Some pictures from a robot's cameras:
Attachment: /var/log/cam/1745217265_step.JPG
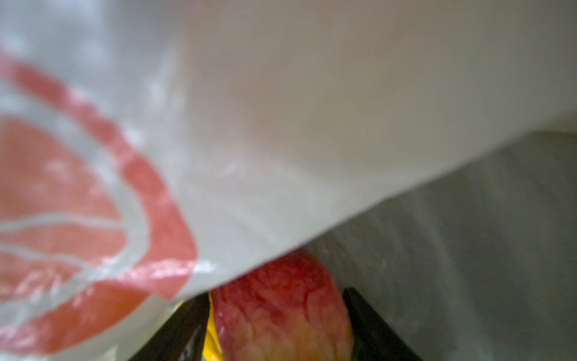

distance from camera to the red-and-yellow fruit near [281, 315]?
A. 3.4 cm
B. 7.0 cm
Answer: B
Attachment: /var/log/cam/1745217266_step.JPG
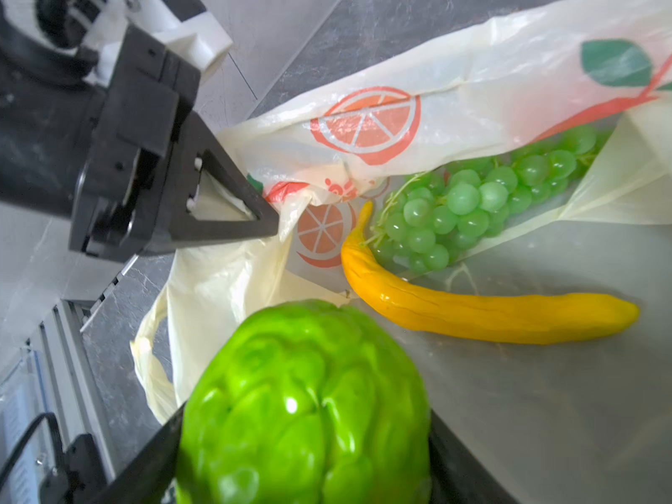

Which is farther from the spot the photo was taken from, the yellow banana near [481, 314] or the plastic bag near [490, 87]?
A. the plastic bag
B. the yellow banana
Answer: B
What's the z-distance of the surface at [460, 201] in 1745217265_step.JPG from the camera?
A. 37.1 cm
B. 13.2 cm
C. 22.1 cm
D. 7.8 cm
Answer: D
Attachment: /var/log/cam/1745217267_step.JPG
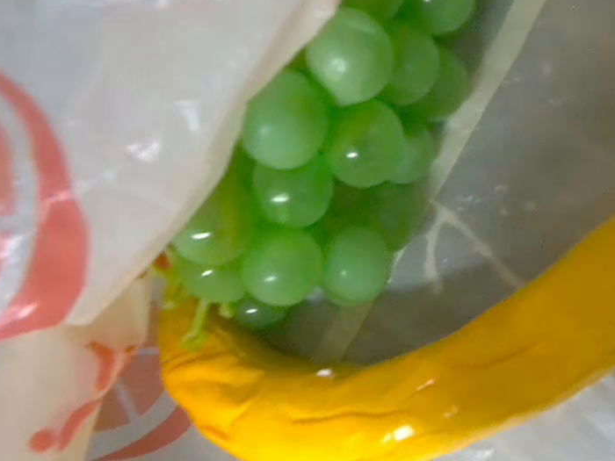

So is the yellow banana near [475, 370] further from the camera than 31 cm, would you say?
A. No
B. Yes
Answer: A
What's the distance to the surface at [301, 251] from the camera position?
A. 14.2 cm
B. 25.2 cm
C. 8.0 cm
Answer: A
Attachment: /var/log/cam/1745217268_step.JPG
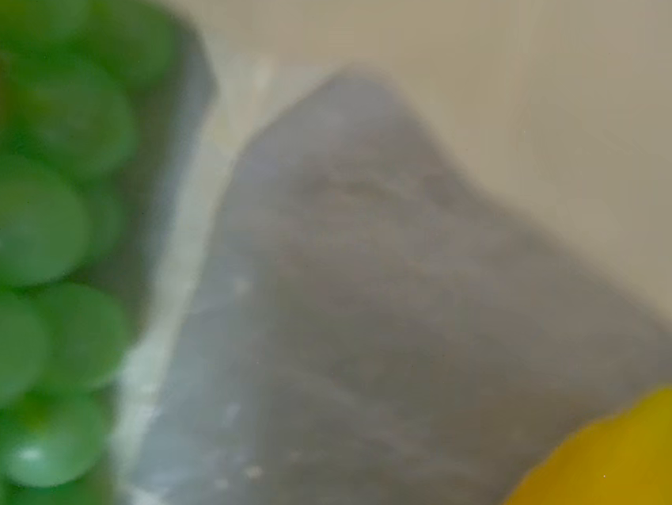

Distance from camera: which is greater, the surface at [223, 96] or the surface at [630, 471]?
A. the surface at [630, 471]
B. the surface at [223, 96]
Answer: B
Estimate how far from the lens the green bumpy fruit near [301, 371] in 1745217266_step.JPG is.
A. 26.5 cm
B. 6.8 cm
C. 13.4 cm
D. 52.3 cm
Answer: B
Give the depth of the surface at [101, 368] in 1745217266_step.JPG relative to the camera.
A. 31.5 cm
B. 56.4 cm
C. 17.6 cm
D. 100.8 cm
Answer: A
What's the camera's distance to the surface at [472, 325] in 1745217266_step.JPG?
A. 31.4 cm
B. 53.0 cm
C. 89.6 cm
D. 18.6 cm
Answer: D
